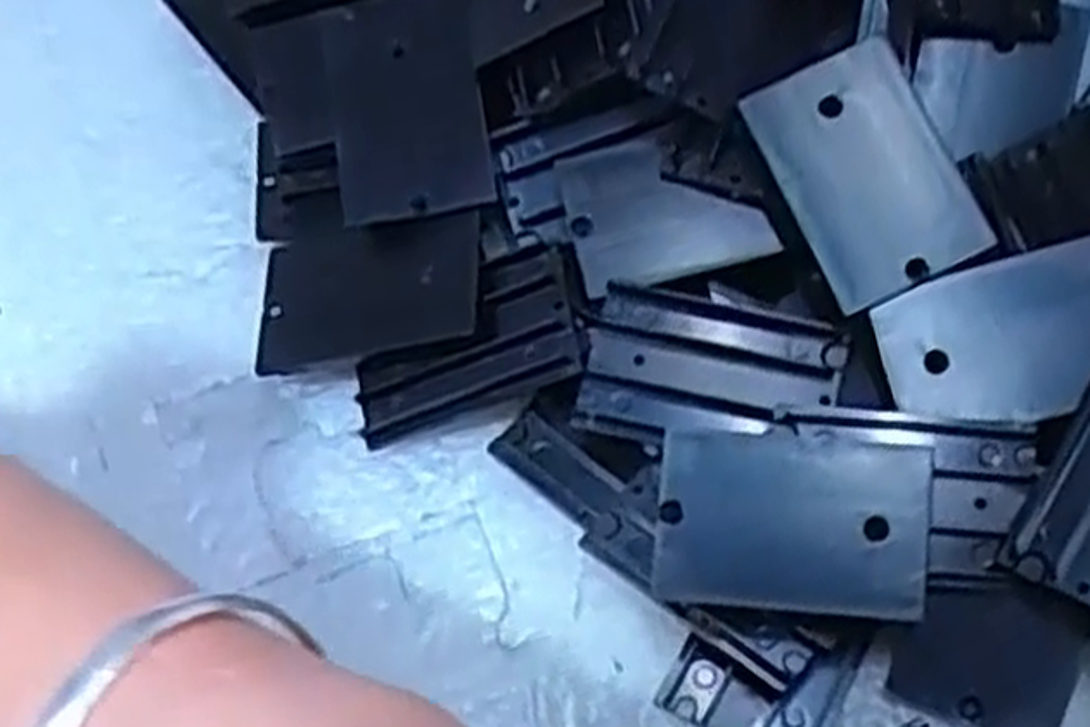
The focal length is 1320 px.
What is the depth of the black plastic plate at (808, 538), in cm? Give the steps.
Edges: (658, 510), (929, 535)
True size ~ 5.6 cm
Size in pixels = sqrt((929 - 658)**2 + (535 - 510)**2) = 272 px
Depth = focal length * true size / size in pixels = 1320 * 5.6 / 272 = 27.2 cm
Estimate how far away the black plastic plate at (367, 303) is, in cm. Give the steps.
Edges: (262, 312), (478, 270)
True size ~ 5.2 cm
Size in pixels = sqrt((478 - 262)**2 + (312 - 270)**2) = 220 px
Depth = focal length * true size / size in pixels = 1320 * 5.2 / 220 = 31.2 cm
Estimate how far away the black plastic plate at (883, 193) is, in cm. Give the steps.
Edges: (812, 64), (924, 279)
True size ~ 5.3 cm
Size in pixels = sqrt((924 - 812)**2 + (279 - 64)**2) = 242 px
Depth = focal length * true size / size in pixels = 1320 * 5.3 / 242 = 28.9 cm
